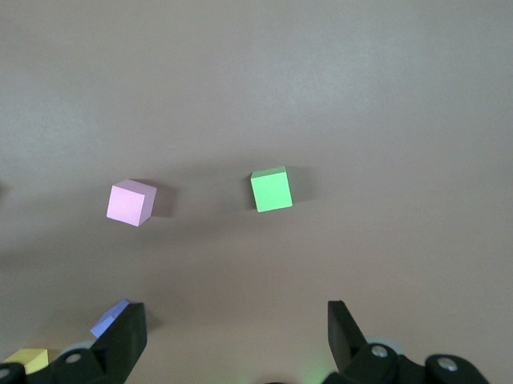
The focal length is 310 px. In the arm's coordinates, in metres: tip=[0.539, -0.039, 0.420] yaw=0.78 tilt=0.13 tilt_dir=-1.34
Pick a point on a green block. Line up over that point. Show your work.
Green block: pixel (271, 191)
Spot straight below the gripper: (264, 180)
Gap right in the picture ≈ 0.011 m
Gap up in the picture ≈ -0.018 m
Picture right, in the arm's axes = (cos(yaw), sin(yaw)) = (cos(0.78), sin(0.78)) = (0.711, 0.703)
Picture up, in the arm's axes = (-sin(yaw), cos(yaw)) = (-0.703, 0.711)
Move = gap right × picture right + gap up × picture up = 0.011 × (0.711, 0.703) + (-0.018) × (-0.703, 0.711) = (0.020, -0.005) m
New position = tip + move = (0.539, -0.039) + (0.020, -0.005) = (0.559, -0.044) m
Distance to move = √(0.020² + (-0.005)²) = 0.021 m
Lined up before the move (within 0.02 m)? 0.021 ≥ 0.02, so no
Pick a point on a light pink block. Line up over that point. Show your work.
Light pink block: pixel (132, 198)
Spot straight below the gripper: (264, 180)
Gap right in the picture ≈ -0.226 m
Gap up in the picture ≈ -0.030 m
Picture right, in the arm's axes = (cos(yaw), sin(yaw)) = (cos(0.78), sin(0.78)) = (0.711, 0.703)
Picture up, in the arm's axes = (-sin(yaw), cos(yaw)) = (-0.703, 0.711)
Move = gap right × picture right + gap up × picture up = -0.226 × (0.711, 0.703) + (-0.030) × (-0.703, 0.711) = (-0.140, -0.180) m
New position = tip + move = (0.539, -0.039) + (-0.140, -0.180) = (0.399, -0.219) m
Distance to move = √((-0.140)² + (-0.180)²) = 0.228 m
Lined up before the move (within 0.02 m)? 0.228 ≥ 0.02, so no
